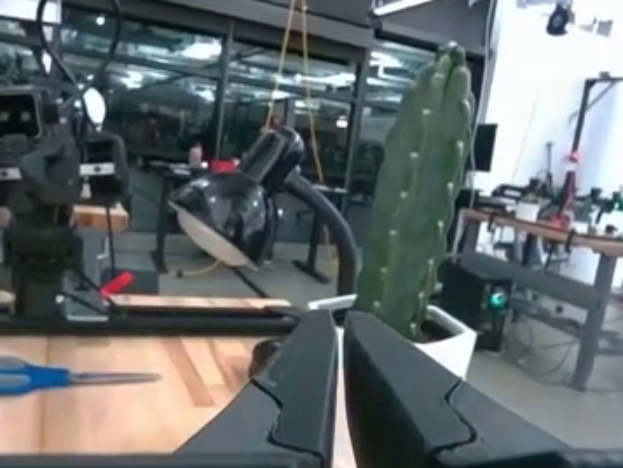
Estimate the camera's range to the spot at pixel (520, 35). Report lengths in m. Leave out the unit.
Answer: 5.00
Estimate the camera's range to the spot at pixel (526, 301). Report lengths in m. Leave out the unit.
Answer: 3.59
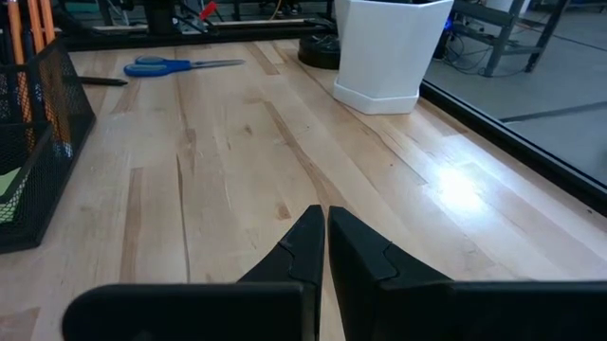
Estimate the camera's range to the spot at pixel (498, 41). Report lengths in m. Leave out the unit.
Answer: 2.60
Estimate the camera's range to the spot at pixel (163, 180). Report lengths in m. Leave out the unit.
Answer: 0.29
